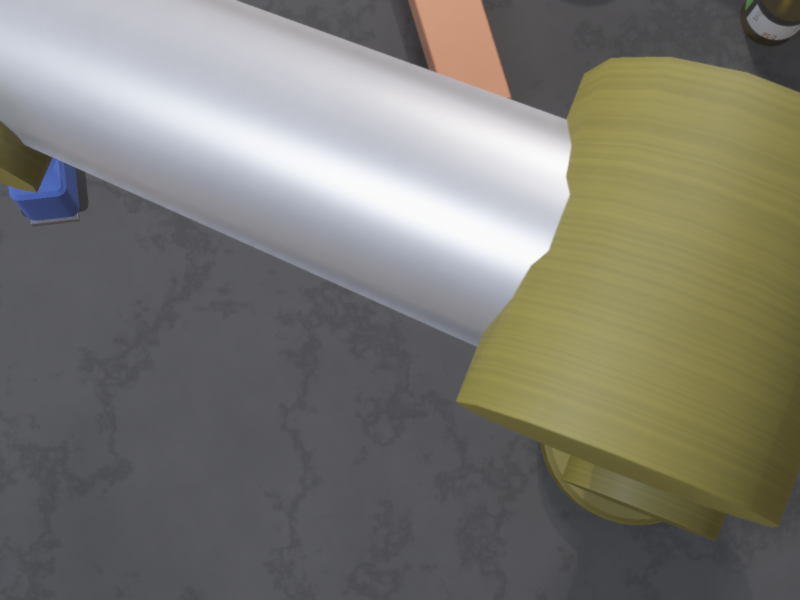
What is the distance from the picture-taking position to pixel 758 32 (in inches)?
35.50

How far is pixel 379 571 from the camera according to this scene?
2.872 ft

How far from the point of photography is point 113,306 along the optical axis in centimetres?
89.8

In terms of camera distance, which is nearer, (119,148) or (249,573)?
(119,148)

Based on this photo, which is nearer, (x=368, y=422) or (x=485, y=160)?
(x=485, y=160)

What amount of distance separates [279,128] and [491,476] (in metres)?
0.54

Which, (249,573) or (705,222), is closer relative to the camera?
(705,222)

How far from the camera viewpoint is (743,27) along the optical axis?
3.010 feet

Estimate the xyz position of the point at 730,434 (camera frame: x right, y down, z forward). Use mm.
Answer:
(83, 34, 319)

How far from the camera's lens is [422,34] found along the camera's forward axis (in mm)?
893

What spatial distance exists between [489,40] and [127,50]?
50.9 cm

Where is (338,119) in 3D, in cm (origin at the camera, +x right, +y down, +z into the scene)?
(-1.8, -5.3, 37.2)

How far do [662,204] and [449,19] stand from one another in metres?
0.58

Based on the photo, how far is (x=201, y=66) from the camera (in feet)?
1.28

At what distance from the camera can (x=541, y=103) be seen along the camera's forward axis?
91.4cm

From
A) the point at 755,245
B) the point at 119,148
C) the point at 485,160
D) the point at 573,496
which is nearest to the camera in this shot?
the point at 755,245

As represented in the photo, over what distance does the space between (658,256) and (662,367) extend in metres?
0.03

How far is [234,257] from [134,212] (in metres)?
0.08

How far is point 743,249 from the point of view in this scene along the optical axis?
32.1 centimetres

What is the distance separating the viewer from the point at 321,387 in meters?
0.89

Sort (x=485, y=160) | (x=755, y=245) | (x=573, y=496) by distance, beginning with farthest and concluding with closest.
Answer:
(x=573, y=496)
(x=485, y=160)
(x=755, y=245)

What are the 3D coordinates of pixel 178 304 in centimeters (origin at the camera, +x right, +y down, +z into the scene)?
(-15.7, 0.3, 89.8)

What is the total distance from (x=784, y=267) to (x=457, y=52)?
57.9cm
